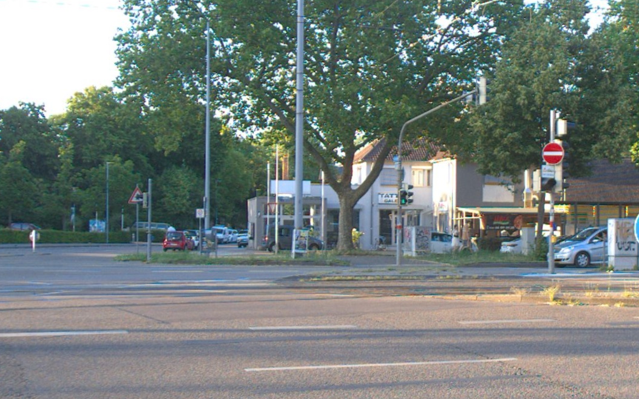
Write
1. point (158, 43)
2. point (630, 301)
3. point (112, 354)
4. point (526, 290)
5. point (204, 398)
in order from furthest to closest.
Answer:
point (158, 43)
point (526, 290)
point (630, 301)
point (112, 354)
point (204, 398)

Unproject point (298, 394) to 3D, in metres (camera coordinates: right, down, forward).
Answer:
(-0.16, 1.40, 7.36)

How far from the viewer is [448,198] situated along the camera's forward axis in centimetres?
7171

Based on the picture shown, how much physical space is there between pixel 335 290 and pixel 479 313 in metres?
3.56

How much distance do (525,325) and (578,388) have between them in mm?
3777

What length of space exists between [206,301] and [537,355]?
19.3 ft

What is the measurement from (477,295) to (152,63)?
30.8 metres

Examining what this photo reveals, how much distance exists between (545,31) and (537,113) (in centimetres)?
352

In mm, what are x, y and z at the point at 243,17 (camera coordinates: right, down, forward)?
(-3371, -7683, 43967)

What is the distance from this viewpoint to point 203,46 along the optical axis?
149 feet

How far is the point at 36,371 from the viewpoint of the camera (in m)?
8.31

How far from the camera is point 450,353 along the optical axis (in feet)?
31.0

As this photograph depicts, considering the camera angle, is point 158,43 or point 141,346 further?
point 158,43

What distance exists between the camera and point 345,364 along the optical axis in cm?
881

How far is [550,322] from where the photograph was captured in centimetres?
1194

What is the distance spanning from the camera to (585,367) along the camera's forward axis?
881 cm

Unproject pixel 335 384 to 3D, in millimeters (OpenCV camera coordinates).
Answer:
(132, 1399, 7743)

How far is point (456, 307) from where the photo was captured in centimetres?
1365

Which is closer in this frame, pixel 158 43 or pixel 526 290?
pixel 526 290

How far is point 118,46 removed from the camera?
48098 millimetres

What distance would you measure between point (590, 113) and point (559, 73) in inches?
111

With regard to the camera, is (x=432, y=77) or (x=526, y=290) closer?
(x=526, y=290)

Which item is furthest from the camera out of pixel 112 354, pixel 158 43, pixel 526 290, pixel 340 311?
pixel 158 43
